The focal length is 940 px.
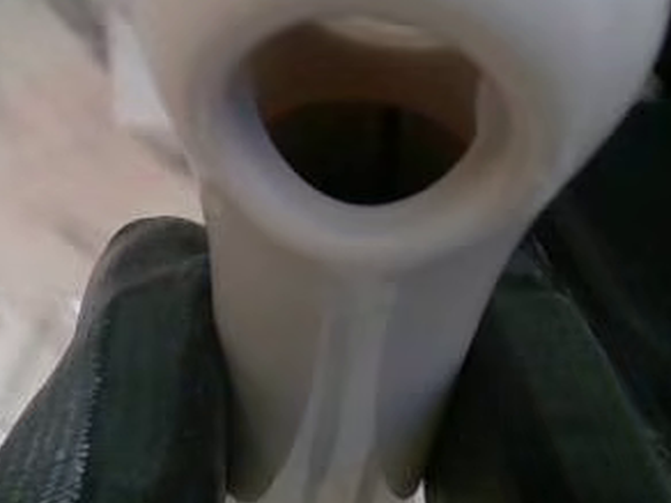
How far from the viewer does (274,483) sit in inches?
3.33

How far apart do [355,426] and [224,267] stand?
0.058 ft

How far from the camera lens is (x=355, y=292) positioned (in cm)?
6.3

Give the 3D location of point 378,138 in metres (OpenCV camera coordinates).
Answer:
(0.003, -0.008, 0.067)

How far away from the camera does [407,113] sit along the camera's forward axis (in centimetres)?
6.5

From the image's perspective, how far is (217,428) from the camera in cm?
6.9

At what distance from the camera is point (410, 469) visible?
0.283 ft

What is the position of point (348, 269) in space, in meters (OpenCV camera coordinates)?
(0.001, 0.001, 0.061)

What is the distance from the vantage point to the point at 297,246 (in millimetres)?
61

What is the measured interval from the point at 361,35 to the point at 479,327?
0.028 m

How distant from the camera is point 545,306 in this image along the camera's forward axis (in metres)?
0.079

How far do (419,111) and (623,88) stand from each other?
0.013 m

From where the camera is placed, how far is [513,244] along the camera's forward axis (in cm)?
6.6

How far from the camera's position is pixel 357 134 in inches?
2.61

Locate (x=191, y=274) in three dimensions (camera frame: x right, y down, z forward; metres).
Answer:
(-0.012, 0.002, 0.078)
